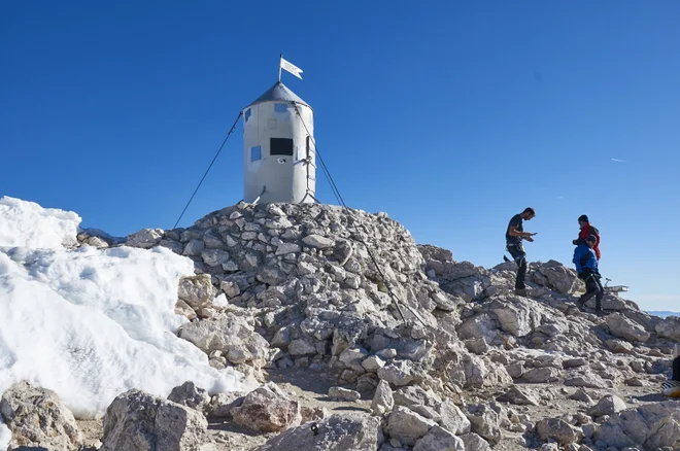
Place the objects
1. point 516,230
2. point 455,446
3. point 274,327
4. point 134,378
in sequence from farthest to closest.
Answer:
point 516,230, point 274,327, point 134,378, point 455,446

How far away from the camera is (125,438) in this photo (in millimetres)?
3689

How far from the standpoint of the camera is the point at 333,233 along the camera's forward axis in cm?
1158

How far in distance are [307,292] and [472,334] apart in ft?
13.0

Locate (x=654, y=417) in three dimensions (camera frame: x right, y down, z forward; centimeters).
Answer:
(347, 212, 554)

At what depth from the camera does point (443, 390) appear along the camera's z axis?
7.04m

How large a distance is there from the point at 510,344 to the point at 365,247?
3.79 m

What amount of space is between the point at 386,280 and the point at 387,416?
661cm

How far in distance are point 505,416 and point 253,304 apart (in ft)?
16.6

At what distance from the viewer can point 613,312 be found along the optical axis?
13.6 meters

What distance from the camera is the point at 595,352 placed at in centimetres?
1070

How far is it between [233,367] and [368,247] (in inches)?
229

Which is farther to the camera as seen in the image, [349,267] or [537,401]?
[349,267]

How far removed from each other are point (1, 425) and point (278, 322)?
4.80 meters

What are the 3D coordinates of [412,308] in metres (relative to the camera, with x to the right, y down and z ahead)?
(1.62, 1.84, 11.16)

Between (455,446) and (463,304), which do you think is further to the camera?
(463,304)

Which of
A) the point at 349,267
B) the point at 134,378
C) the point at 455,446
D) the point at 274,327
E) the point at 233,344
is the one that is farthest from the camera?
the point at 349,267

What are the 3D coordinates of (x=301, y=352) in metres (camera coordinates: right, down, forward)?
(-0.60, 1.97, 7.79)

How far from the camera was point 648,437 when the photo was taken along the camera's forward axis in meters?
5.40

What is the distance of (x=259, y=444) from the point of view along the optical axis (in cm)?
453

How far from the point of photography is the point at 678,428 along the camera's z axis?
541 cm

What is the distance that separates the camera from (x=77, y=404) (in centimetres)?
487

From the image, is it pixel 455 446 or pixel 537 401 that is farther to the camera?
pixel 537 401
